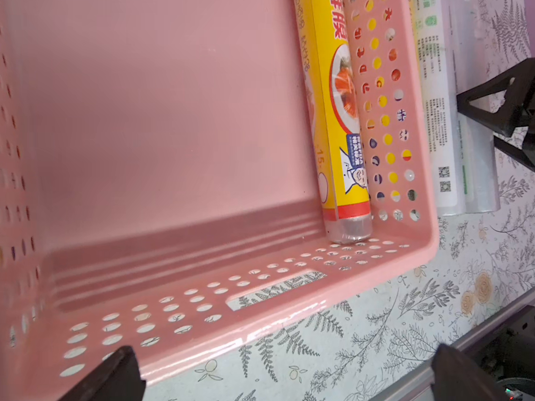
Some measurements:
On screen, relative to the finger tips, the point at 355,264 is higher.
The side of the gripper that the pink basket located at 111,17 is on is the left.
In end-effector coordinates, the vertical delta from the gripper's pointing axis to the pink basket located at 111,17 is 8.7 centimetres up.
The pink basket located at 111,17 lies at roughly 20.2 centimetres from the camera.
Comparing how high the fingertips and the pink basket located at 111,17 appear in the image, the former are lower.
